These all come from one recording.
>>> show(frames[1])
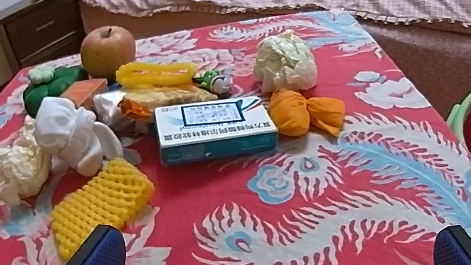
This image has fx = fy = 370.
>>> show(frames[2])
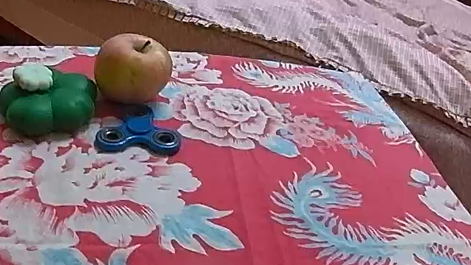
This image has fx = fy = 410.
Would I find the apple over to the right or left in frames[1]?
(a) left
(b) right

a

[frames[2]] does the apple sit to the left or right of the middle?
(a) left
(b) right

a

